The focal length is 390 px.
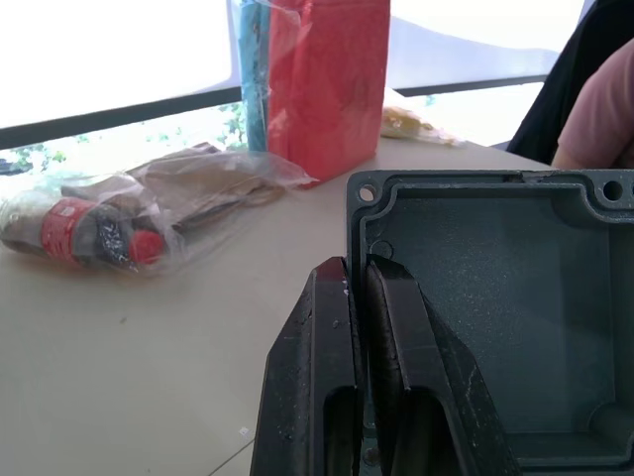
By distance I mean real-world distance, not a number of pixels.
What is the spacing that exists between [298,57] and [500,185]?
37.0 centimetres

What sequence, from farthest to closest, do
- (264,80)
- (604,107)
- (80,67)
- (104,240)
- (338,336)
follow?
(604,107) → (80,67) → (264,80) → (104,240) → (338,336)

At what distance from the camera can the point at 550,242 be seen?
106 millimetres

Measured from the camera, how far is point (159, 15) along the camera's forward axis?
0.587 metres

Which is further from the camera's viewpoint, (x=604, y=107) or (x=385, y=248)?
(x=604, y=107)

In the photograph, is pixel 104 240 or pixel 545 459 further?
pixel 104 240

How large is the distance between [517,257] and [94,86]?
658 millimetres

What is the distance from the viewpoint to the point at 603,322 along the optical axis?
0.348 feet

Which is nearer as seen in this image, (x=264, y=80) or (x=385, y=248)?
(x=385, y=248)

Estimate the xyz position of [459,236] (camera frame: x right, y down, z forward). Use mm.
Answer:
(38, 0, 107)

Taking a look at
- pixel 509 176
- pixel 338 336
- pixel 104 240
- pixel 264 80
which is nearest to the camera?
pixel 338 336

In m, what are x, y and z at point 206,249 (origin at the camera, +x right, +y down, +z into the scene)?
(-0.109, 0.012, 0.380)

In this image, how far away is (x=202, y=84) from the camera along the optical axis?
2.217 feet

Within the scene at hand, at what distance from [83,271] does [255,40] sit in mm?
295

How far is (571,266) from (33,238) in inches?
15.64

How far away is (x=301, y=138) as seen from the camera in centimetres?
45.9

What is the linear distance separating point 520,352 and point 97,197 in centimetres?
38.6

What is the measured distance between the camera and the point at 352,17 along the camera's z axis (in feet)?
1.442

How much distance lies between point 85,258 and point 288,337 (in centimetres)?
33.2

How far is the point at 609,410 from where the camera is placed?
10.3 cm

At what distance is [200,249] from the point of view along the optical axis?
1.246 ft

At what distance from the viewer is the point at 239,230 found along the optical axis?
1.355 feet

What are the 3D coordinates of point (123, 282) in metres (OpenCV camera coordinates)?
(-0.171, 0.040, 0.338)
